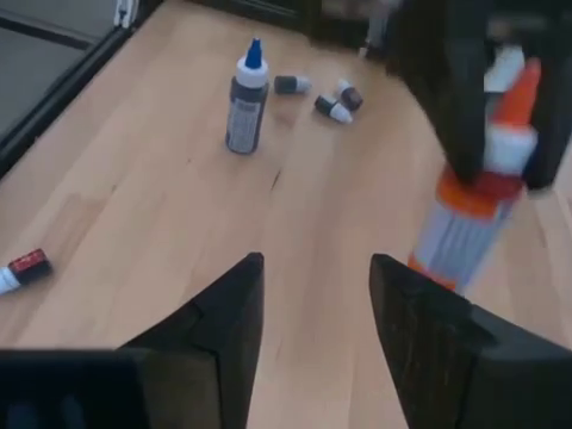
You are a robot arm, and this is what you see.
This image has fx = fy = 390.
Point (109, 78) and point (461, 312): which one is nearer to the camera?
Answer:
point (461, 312)
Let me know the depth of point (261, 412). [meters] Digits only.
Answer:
0.261
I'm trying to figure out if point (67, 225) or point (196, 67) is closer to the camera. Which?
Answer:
point (67, 225)
